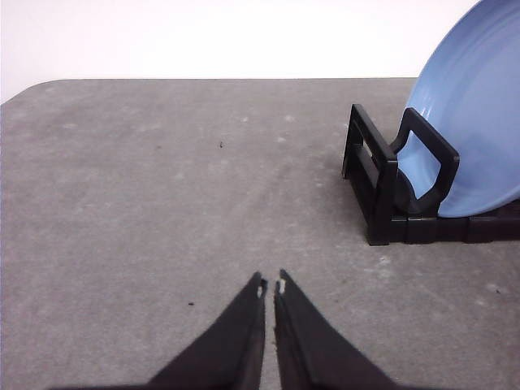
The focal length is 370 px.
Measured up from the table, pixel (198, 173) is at 0.0 cm.
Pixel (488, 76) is 10.9 cm above the table.
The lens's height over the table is 20.4 cm.
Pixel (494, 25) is 14.9 cm above the table.
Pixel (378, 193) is 4.6 cm above the table.
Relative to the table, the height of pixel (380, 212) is 3.1 cm.
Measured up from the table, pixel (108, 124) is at 0.0 cm.
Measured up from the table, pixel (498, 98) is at 9.8 cm.
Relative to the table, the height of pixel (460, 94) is 8.6 cm.
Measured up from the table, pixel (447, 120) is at 6.4 cm.
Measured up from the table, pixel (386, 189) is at 5.2 cm.
